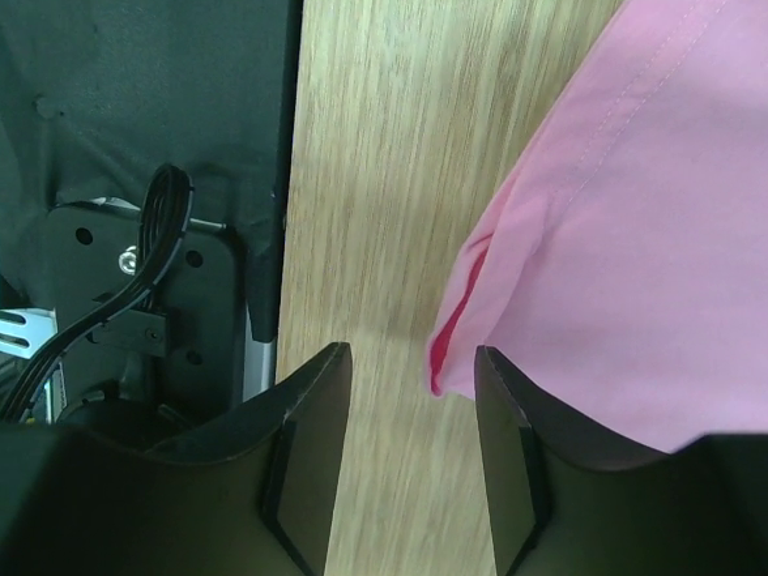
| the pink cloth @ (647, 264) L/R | right |
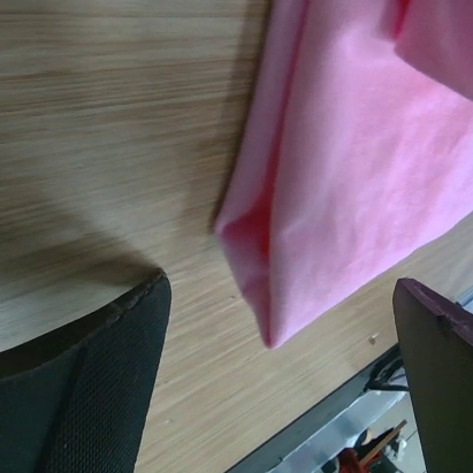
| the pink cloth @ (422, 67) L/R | right |
